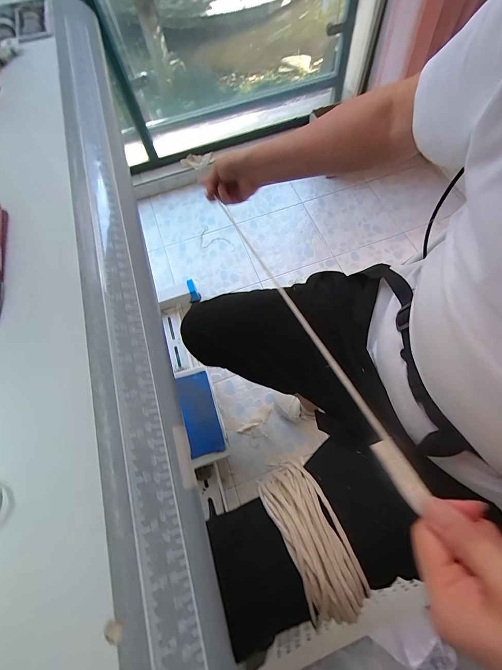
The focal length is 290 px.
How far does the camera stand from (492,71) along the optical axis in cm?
19.8

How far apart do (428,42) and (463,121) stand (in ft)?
3.58

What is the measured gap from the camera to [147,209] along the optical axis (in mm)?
1238

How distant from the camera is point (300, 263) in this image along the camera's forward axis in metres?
1.10

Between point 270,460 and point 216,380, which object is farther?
point 216,380

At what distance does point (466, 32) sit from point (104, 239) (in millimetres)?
342

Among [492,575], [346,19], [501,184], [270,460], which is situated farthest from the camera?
[346,19]

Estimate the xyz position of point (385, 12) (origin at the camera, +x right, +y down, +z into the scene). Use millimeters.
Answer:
(474, -1139, 993)

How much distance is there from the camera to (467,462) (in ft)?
0.87

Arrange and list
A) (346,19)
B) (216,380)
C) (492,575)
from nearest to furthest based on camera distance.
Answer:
(492,575)
(216,380)
(346,19)

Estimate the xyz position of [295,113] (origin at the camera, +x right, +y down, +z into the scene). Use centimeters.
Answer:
(21.0, -103.8, 134.5)

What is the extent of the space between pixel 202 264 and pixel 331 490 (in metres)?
0.95

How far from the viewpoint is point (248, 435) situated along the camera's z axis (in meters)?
0.86

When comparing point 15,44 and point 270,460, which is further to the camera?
point 270,460

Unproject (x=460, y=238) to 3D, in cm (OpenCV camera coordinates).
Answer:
(17.4, -8.0, 23.5)

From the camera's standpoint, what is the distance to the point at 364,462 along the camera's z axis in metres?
0.34

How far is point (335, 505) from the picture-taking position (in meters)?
0.31

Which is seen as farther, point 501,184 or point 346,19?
point 346,19

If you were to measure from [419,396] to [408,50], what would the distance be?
120.2 centimetres

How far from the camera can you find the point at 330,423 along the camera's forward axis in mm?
426

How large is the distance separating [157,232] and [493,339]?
3.969 feet

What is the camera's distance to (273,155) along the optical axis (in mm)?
466

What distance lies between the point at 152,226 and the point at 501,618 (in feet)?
4.35
